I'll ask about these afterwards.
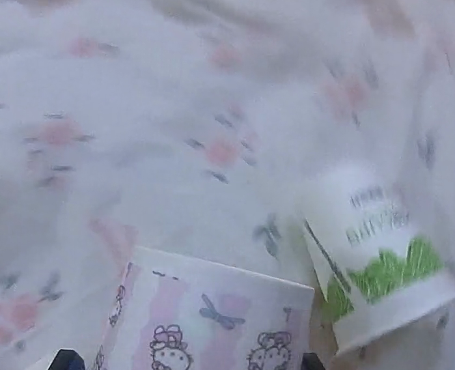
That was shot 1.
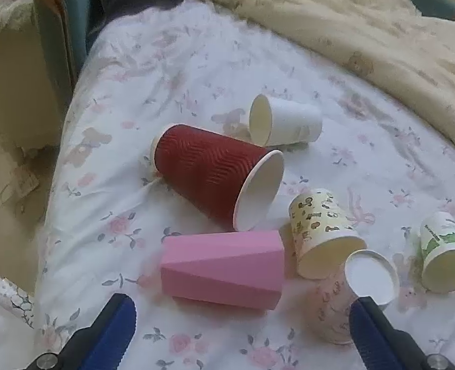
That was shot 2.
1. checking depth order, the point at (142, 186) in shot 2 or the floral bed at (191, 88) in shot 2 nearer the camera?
the point at (142, 186) in shot 2
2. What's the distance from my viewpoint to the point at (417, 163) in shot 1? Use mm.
approximately 256mm
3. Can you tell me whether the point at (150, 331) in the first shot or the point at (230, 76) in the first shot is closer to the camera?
the point at (150, 331) in the first shot
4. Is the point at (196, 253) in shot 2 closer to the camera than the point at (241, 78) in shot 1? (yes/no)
yes
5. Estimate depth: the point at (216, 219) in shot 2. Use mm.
approximately 291mm
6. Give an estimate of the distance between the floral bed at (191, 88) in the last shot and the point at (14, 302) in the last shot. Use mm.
approximately 545mm
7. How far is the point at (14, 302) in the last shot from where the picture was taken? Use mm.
approximately 482mm
